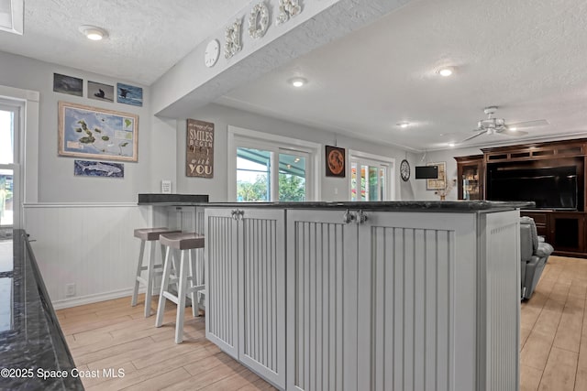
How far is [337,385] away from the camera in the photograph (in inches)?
53.0

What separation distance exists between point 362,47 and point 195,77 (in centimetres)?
144

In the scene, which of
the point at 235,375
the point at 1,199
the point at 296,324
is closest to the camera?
the point at 296,324

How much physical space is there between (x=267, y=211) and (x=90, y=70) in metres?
2.67

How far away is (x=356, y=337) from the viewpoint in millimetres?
1275

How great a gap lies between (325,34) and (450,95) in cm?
259

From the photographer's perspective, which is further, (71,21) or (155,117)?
(155,117)

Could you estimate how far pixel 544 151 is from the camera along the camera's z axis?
612cm

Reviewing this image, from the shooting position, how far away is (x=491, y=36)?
8.00 ft

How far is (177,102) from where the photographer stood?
3.09 meters

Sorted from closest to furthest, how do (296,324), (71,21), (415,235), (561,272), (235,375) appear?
1. (415,235)
2. (296,324)
3. (235,375)
4. (71,21)
5. (561,272)

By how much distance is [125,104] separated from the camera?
337cm

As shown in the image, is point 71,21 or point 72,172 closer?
point 71,21

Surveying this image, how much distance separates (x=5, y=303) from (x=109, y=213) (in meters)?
3.09

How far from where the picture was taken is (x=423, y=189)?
26.9 ft

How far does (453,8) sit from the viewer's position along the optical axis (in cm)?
212

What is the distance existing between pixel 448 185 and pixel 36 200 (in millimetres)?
7739

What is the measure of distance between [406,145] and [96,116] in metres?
6.08

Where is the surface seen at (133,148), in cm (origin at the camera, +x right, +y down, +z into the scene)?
(-170, -50, 340)

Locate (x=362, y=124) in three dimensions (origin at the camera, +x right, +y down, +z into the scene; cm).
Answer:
(116, -118, 536)

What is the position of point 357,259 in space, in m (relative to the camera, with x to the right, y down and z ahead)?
(0.25, 0.26, 1.27)

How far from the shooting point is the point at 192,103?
3.12 m

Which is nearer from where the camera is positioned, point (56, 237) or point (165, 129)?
point (56, 237)
